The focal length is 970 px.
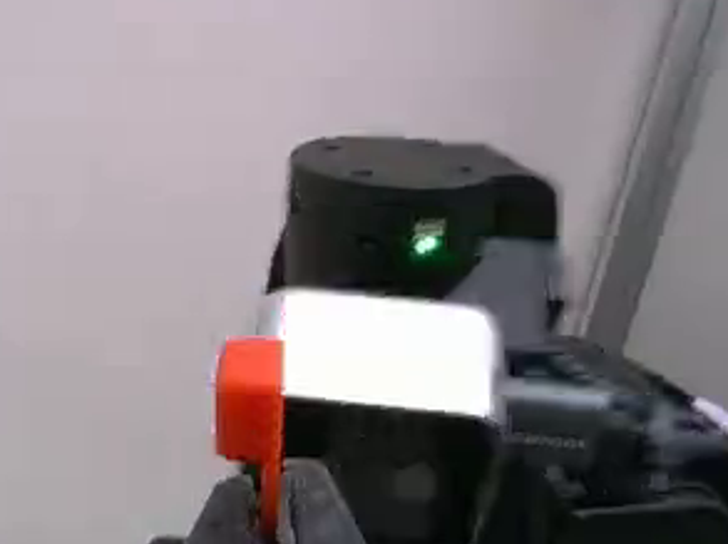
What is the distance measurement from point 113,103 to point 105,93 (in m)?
0.01

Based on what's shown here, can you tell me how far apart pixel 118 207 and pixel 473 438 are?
30.12 inches

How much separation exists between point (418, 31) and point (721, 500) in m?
0.64

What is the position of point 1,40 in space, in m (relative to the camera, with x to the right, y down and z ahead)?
(-0.322, -0.204, 0.820)

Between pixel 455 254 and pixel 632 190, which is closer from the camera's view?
pixel 455 254

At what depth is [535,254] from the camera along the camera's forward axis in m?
0.27

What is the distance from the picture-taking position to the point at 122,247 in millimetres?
893

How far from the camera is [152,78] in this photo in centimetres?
84.6

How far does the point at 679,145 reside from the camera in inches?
34.29

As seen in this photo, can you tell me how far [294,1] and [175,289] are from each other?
11.43 inches

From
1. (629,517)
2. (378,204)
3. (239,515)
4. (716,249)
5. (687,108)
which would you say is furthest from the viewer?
(716,249)

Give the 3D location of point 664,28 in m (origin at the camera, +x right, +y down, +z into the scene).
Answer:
(0.264, -0.216, 0.865)

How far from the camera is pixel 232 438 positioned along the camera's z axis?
0.08 m

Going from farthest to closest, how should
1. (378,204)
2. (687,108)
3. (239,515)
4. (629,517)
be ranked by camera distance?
(687,108) > (629,517) > (378,204) > (239,515)

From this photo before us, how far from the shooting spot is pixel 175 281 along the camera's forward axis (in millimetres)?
909

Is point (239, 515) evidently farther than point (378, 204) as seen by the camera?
No

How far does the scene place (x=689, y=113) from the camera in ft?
2.82

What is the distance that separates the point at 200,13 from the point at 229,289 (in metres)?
0.26

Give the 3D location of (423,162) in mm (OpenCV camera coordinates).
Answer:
(16, -31, 271)

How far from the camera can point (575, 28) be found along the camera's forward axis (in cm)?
87.1

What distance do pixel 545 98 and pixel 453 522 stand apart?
2.471 ft

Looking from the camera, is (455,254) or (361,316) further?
(455,254)

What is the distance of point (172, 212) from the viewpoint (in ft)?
2.91
